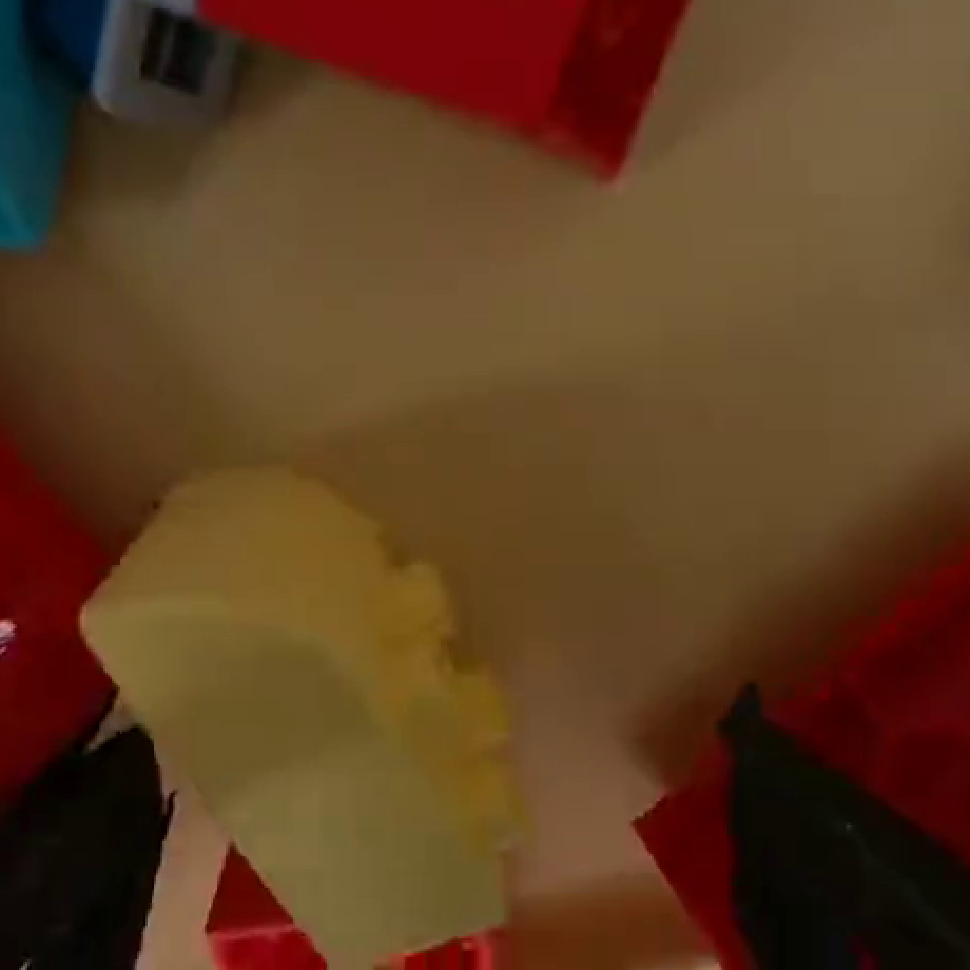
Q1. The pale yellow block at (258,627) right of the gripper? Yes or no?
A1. no

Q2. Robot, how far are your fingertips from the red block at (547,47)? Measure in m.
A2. Close to 0.075 meters.

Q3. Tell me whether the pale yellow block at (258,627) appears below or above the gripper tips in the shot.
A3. The pale yellow block at (258,627) appears above the gripper tips in the shot.

